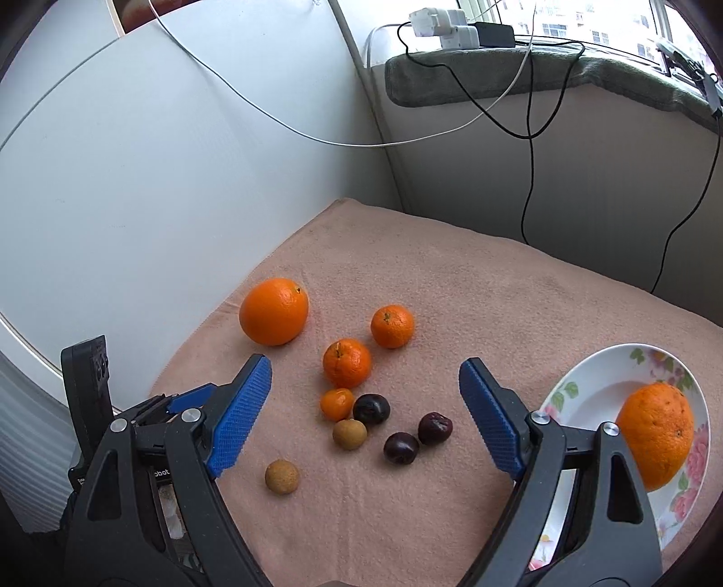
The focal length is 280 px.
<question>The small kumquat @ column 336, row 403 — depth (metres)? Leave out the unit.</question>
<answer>0.202</answer>
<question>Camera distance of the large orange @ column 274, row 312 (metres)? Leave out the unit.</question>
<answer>0.251</answer>
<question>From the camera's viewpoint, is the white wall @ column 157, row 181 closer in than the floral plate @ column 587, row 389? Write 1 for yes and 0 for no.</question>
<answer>0</answer>
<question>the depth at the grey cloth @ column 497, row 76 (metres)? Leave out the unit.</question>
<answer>0.241</answer>
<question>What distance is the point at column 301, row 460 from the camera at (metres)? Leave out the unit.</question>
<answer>0.189</answer>
